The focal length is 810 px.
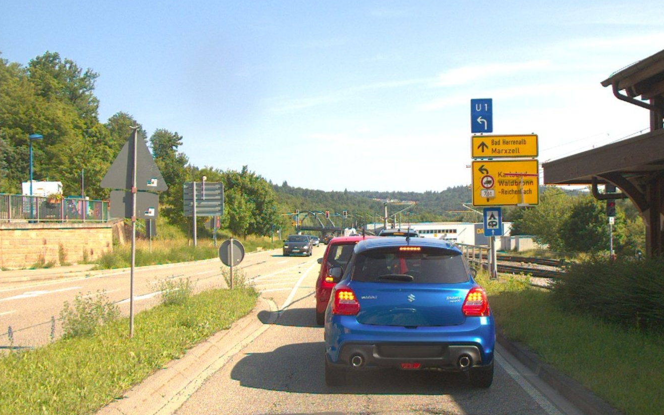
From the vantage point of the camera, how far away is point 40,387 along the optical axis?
22.0 feet

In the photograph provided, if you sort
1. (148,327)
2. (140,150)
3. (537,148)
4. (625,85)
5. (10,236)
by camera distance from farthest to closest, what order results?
(10,236) > (537,148) > (625,85) > (148,327) > (140,150)

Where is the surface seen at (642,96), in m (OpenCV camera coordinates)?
(5.96, -2.03, 15.43)

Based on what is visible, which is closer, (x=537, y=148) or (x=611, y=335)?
(x=611, y=335)

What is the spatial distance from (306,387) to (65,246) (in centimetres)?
2800

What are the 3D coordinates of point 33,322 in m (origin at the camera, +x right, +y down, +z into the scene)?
(-5.19, 1.90, 14.15)

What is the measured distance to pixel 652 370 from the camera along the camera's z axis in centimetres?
791

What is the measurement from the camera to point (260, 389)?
8041 millimetres

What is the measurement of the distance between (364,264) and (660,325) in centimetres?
519

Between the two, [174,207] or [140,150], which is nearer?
[140,150]

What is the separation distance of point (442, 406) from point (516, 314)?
218 inches

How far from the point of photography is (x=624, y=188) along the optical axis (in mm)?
15374

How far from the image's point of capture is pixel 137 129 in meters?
10.4

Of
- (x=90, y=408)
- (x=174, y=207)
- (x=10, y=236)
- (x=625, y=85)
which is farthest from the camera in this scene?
(x=174, y=207)

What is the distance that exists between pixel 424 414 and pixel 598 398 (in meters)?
1.55

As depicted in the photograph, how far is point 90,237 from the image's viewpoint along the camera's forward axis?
120 feet

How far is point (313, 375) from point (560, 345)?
10.2 feet

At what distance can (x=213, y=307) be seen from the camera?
14.3 metres

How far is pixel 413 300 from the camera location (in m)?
7.55

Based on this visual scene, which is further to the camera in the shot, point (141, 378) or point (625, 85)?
point (625, 85)

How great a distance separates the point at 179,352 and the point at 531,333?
4.70 metres

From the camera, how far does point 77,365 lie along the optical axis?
321 inches

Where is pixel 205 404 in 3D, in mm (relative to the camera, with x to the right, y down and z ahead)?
(-1153, 1713, 7356)
